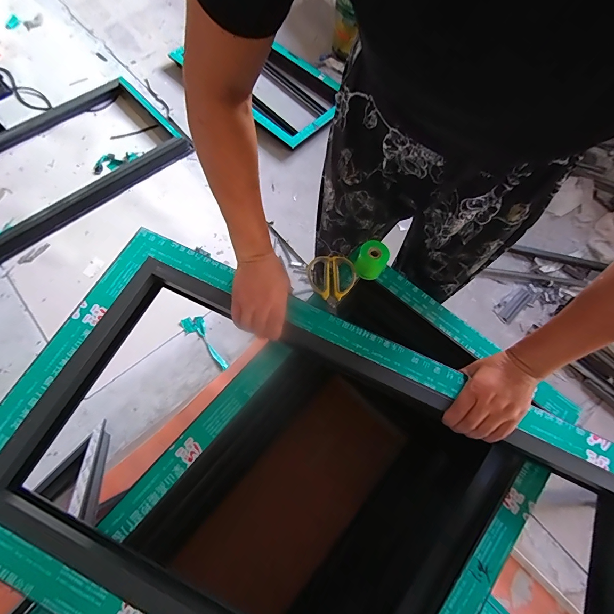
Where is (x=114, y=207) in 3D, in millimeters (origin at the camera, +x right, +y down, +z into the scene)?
(-843, -435, 1464)

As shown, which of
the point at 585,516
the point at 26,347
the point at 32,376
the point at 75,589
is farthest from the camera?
the point at 26,347

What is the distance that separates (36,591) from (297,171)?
1.548m

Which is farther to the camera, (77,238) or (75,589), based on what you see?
(77,238)

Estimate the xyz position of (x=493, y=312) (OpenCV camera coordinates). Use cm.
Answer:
(76.0, 2.3, 136.0)

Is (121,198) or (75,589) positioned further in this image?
(121,198)

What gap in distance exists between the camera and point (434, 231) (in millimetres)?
596

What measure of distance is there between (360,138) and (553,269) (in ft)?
4.412

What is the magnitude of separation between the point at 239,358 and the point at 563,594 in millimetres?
1262

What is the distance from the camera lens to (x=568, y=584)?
40.63 inches

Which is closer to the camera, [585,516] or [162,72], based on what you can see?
[585,516]

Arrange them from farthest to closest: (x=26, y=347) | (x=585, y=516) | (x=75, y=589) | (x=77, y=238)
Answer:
(x=77, y=238) > (x=26, y=347) > (x=585, y=516) > (x=75, y=589)

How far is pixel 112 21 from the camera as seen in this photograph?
6.417ft

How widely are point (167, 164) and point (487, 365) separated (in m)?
1.601

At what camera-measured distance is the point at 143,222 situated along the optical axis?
146.9 centimetres

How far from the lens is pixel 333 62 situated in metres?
1.844

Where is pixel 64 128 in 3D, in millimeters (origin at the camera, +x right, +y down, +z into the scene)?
(-1191, -876, 1644)

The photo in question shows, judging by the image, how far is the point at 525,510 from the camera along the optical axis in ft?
1.668

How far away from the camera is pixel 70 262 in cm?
137.0

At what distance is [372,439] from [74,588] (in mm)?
831

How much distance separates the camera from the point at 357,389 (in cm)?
112.8

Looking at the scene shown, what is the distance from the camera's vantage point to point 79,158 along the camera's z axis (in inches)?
62.52

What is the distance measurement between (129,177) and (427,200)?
144.0 cm
